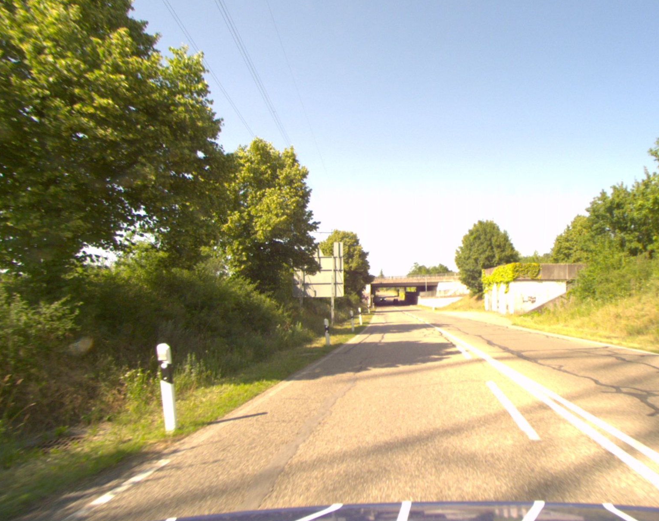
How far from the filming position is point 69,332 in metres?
8.06

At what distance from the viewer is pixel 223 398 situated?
7.52 meters

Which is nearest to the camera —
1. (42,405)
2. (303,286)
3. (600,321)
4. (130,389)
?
(42,405)

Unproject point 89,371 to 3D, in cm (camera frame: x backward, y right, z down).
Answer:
(-844, -445, 219)

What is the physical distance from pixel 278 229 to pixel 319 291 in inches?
406

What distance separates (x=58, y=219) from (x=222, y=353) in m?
4.37

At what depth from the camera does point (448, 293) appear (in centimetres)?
6452

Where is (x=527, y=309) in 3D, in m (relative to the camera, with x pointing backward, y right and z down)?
(-30.38, 16.85, 3.97)

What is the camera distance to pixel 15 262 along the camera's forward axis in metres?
8.99

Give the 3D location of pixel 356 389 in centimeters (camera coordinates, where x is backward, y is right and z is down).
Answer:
(-735, 57, 248)

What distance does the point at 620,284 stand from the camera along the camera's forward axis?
1657 cm

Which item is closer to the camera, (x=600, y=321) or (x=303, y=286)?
(x=600, y=321)

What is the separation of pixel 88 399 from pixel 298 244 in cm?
1327

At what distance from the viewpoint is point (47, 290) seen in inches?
350

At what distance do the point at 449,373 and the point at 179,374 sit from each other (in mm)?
5944

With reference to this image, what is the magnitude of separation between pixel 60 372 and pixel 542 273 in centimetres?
3194

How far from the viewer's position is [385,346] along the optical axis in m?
13.8

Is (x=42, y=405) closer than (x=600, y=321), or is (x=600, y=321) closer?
(x=42, y=405)

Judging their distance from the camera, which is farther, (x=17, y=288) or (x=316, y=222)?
(x=316, y=222)

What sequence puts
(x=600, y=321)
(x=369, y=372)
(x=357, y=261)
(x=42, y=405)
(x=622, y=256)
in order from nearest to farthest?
(x=42, y=405)
(x=369, y=372)
(x=600, y=321)
(x=622, y=256)
(x=357, y=261)

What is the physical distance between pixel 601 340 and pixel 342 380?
33.6 feet

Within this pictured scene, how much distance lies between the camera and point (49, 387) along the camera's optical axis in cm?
732

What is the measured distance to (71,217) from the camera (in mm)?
8578
